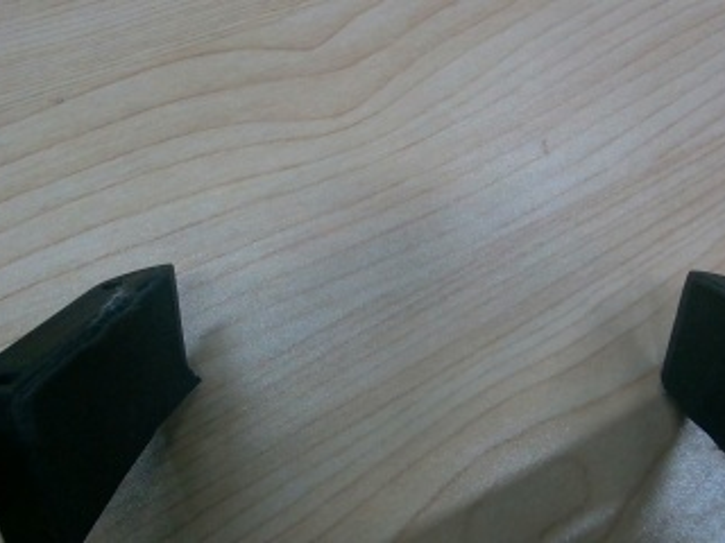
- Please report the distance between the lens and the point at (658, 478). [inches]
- It's roughly 3.4 in from the lens.
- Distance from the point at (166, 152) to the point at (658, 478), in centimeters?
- Roughly 12.5 cm in a straight line.
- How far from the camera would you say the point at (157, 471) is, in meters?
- The camera is 0.090 m from the point at (157, 471).
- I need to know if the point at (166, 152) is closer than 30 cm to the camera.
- yes
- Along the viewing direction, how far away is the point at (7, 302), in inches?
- About 4.1 in.
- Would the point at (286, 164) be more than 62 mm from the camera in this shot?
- yes
